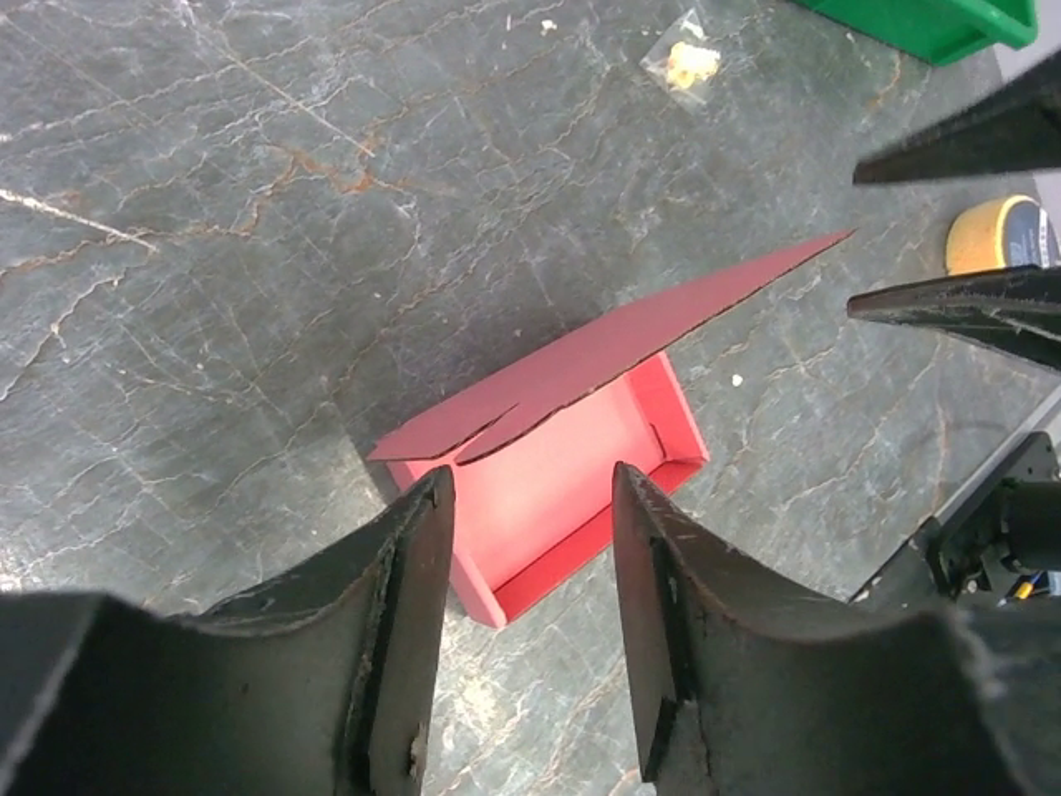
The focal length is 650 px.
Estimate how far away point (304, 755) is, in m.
0.062
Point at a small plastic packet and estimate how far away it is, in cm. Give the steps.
Location: (680, 62)
Opposite edges: (663, 34), (710, 81)
Size in pixels = √((710 - 663)² + (81 - 34)²) = 66 px
Physical size ≈ 3.6 cm
Distance = focal length · physical size / size in pixels = 650 · 3.6 / 66 = 35.5 cm
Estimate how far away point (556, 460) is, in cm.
28.4
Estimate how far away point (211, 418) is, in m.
0.218
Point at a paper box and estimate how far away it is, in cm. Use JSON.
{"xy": [536, 534], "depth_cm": 27.4}
